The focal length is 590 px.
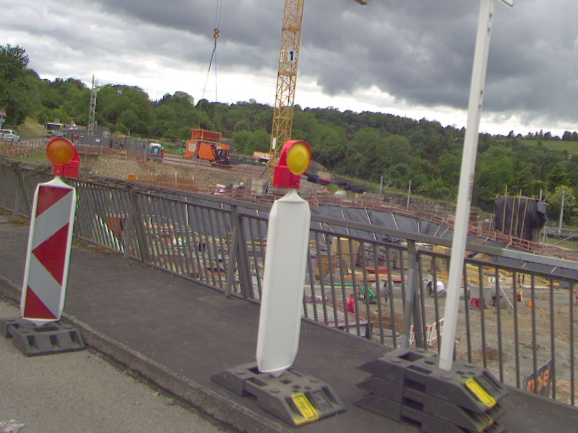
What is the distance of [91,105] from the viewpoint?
234 feet

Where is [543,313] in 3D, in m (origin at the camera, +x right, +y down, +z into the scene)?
(16.82, 6.12, 38.19)

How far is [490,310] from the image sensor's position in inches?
1476

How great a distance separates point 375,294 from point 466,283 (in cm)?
1267

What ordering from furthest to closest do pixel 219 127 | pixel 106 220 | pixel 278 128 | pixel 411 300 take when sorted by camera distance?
1. pixel 278 128
2. pixel 219 127
3. pixel 411 300
4. pixel 106 220

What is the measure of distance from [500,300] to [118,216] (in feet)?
116

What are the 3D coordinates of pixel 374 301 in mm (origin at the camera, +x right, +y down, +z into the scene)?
(5359, 5075, 36706)

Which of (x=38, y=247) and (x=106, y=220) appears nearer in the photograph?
(x=38, y=247)

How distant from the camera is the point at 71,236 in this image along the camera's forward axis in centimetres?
482

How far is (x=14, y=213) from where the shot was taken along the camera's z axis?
11.1 meters

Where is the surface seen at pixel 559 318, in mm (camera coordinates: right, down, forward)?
(17409, 6292, 37126)

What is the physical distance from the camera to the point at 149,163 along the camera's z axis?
64779mm

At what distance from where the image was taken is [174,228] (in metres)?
7.29

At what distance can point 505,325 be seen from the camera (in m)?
33.9

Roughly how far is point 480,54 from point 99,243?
6.63m

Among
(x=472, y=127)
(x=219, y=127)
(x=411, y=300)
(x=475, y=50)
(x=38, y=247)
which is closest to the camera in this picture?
(x=475, y=50)

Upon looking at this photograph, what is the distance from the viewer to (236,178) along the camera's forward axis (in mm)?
68970

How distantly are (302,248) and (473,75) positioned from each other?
1.44 metres

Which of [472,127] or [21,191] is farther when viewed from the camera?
[21,191]

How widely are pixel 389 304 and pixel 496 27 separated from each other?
112ft

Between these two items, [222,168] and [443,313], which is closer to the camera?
[443,313]

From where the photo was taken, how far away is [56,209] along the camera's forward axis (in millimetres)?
4670

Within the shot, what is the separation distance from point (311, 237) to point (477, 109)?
127 centimetres
